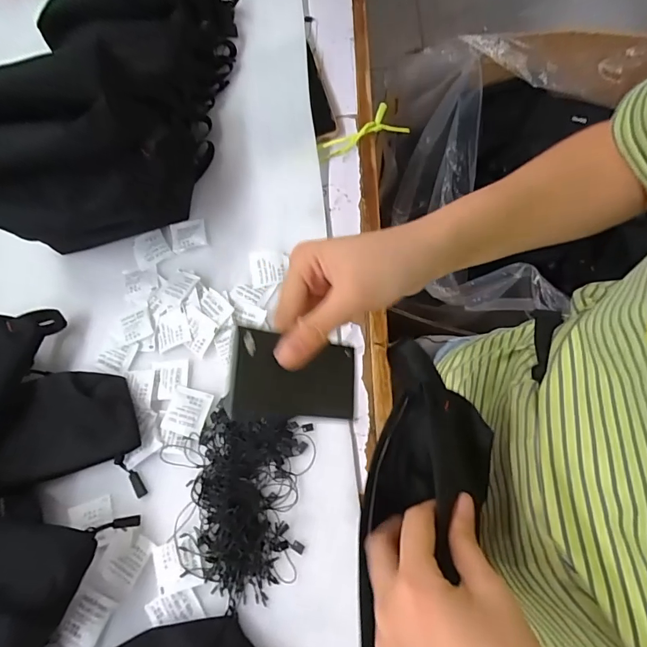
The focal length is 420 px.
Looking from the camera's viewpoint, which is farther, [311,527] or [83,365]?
[83,365]

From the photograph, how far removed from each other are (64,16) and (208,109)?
0.629 feet

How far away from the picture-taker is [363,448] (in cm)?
38.7

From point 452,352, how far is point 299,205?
238mm

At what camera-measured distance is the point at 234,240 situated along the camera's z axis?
476 mm

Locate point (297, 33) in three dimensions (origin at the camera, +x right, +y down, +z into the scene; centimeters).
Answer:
(-3.5, -39.2, 57.5)

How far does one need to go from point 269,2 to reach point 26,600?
72.3cm

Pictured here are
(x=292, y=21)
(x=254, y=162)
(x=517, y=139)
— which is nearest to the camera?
(x=254, y=162)

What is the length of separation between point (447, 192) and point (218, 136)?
0.300 m

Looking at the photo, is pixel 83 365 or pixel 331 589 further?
pixel 83 365

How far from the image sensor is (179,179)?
18.86 inches

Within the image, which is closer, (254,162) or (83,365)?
(83,365)

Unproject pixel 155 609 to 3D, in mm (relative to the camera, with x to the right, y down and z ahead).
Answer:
(-140, 238, 354)

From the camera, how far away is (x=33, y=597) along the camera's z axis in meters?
0.303

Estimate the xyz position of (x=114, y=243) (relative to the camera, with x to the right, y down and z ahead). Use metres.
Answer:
(-0.242, -0.093, 0.492)

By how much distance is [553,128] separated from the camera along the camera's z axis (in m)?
0.824

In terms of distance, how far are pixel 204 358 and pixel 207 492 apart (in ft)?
0.418

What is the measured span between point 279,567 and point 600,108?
3.122 ft

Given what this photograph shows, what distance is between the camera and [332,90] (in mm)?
536

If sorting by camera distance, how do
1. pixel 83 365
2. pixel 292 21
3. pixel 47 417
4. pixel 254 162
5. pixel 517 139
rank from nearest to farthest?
pixel 47 417 < pixel 83 365 < pixel 254 162 < pixel 292 21 < pixel 517 139

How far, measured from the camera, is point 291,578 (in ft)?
1.140

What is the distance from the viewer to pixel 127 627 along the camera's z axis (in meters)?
0.353

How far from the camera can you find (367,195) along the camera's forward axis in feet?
1.592
